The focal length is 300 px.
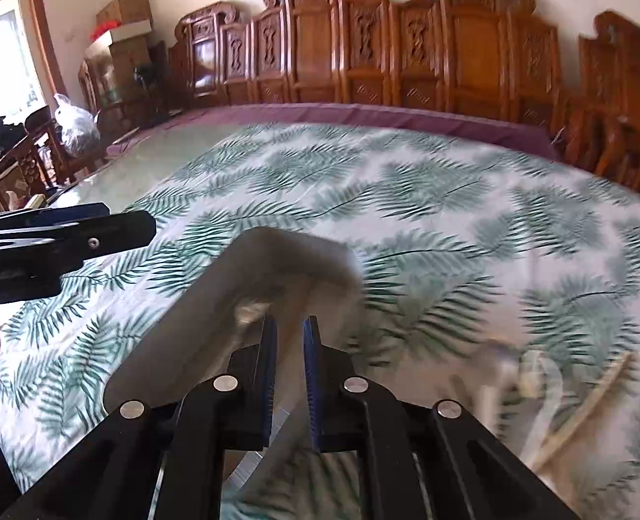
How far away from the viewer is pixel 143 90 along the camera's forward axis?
1.342m

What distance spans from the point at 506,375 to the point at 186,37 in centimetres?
203.6

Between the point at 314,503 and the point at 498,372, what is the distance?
16.5cm

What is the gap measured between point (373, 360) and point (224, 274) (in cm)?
14.5

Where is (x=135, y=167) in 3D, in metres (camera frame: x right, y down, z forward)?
(-0.453, -0.229, 0.619)

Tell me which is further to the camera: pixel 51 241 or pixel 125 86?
pixel 125 86

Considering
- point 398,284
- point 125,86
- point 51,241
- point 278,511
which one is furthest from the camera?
point 125,86

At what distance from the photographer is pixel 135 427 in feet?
0.179

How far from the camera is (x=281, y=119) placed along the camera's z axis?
1.074m

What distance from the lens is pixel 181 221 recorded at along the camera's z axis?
0.396 meters

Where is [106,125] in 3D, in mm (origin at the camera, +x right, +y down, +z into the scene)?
(-1197, -768, 1268)

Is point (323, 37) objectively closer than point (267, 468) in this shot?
No

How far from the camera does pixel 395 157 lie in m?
0.475

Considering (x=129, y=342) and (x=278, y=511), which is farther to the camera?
(x=129, y=342)

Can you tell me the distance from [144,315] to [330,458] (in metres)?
0.229

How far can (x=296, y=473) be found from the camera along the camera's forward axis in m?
0.163

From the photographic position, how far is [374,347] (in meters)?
0.232

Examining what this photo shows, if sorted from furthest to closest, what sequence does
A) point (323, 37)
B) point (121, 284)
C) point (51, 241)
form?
1. point (323, 37)
2. point (121, 284)
3. point (51, 241)

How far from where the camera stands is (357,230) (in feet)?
1.121

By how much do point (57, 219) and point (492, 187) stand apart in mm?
501

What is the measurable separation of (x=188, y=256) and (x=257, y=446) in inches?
12.35

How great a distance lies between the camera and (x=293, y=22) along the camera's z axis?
106.8cm

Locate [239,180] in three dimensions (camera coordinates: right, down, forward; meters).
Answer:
(-0.131, -0.131, 0.471)
